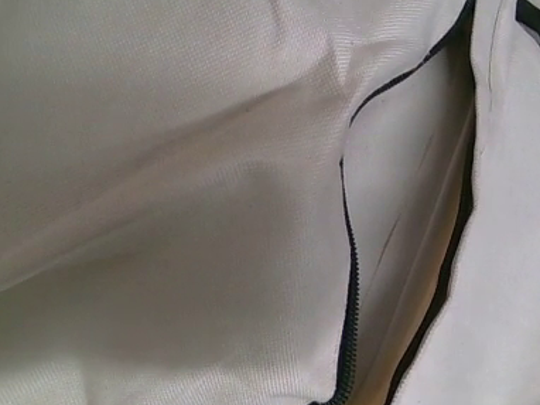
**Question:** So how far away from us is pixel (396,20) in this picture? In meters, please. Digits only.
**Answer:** 0.191

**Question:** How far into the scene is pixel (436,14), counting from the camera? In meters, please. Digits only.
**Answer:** 0.200

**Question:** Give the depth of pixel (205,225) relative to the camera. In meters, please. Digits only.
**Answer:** 0.174

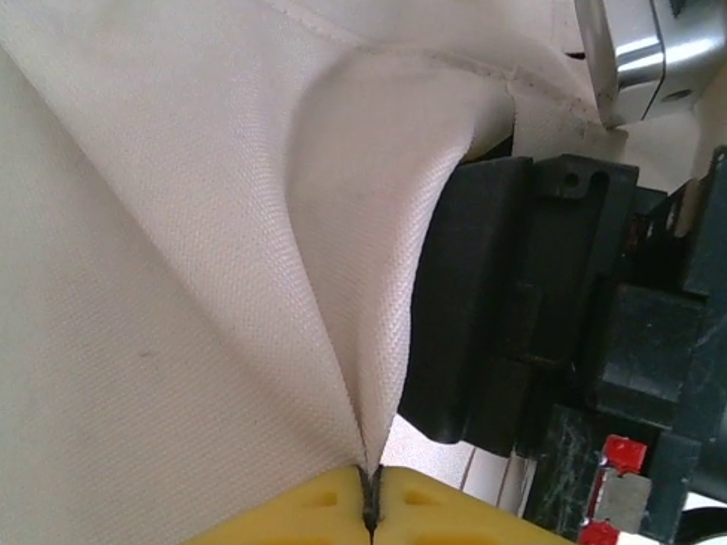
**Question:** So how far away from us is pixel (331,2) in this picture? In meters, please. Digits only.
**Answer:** 0.199

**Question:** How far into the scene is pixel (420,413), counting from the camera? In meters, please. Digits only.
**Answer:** 0.116

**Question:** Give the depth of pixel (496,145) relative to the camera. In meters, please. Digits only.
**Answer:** 0.175

